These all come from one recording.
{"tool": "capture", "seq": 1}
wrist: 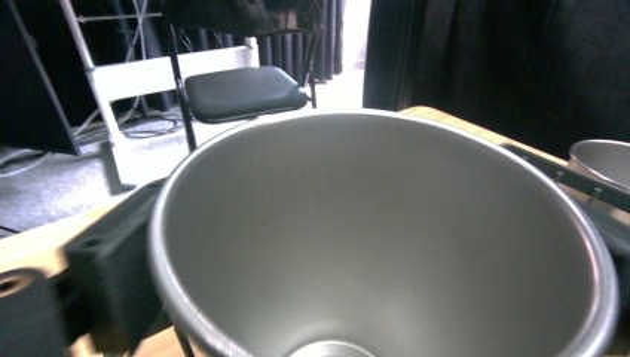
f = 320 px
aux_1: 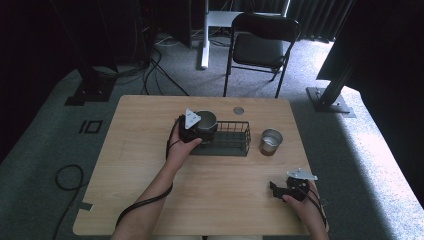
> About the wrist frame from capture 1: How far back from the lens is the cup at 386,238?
4.4 inches
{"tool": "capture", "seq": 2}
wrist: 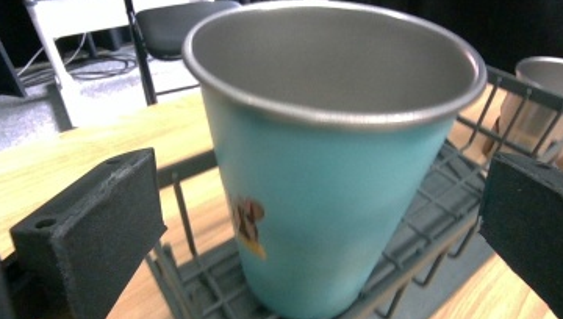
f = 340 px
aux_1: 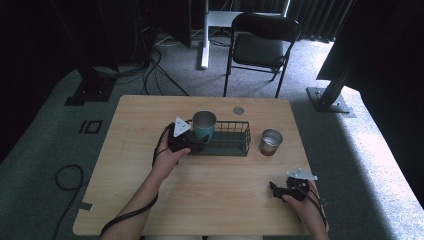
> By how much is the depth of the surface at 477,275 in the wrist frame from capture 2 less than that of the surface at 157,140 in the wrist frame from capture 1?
56.4 inches
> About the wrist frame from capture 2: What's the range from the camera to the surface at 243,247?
5.1 inches
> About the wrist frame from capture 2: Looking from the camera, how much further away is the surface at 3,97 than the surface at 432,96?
56.5 inches
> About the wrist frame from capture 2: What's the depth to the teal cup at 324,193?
3.4 inches
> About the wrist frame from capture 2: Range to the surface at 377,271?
7.5 inches
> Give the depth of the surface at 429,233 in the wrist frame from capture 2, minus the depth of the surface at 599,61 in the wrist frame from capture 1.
-28.5 inches
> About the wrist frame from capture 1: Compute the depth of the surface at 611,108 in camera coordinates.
37.0 inches
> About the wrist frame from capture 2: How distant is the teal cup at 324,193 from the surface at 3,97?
77.2 inches
